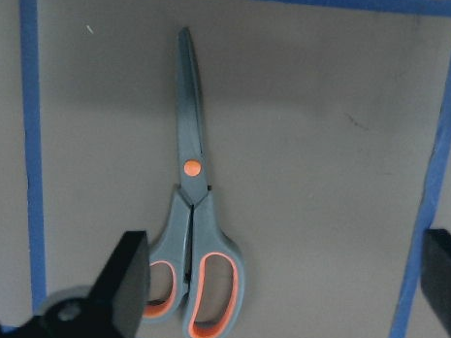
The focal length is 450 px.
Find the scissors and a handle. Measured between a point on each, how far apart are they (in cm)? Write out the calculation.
Scissors: pixel (191, 238), depth ≈ 27.9 cm
Handle: pixel (210, 243), depth ≈ 27.3 cm
Difference across the image ≈ 1.3 cm
Depth difference = 27.9 - 27.3 = 0.6 cm
Distance = sqrt(difference across the image^2 + depth difference^2) = sqrt(1.3^2 + 0.6^2) = 1.4 cm
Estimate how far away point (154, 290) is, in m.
0.289
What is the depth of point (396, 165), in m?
0.265
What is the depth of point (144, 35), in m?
0.251
